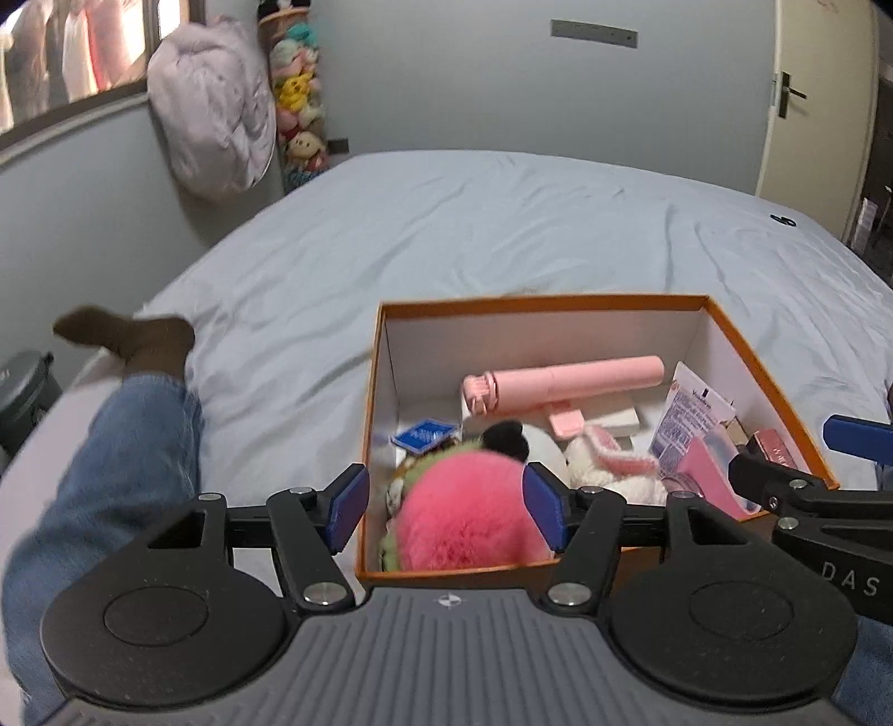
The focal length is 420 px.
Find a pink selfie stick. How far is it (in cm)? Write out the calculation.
Pixel: (507, 391)
Edges: (561, 364), (565, 401)
Span in the image = sqrt((565 - 561)^2 + (401 - 364)^2) = 37 px
Real span ≈ 3.0 cm
Distance from the camera = focal length * real span / span in the image = 420 * 3.0 / 37 = 34.1 cm
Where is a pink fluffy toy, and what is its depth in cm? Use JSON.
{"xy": [463, 517], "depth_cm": 19.8}
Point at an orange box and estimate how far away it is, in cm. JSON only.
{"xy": [426, 346], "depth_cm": 35.8}
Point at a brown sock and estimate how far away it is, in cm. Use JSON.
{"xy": [156, 344], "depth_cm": 47.9}
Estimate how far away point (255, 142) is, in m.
1.43
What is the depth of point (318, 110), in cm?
173.0
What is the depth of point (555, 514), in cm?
10.1
